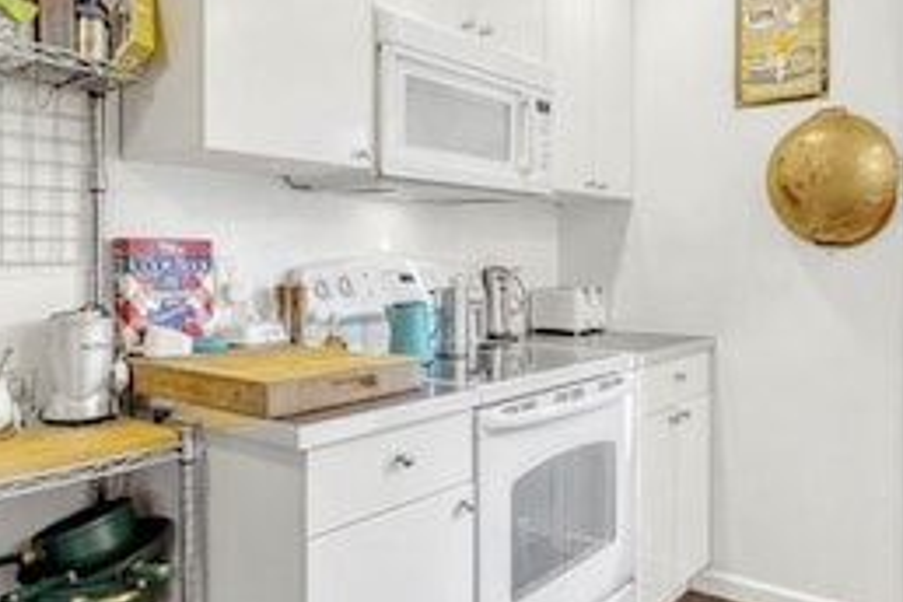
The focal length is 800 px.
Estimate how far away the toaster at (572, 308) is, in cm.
285.9
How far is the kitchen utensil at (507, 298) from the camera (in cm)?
256.1
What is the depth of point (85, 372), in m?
1.53
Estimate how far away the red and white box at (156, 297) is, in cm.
180.7
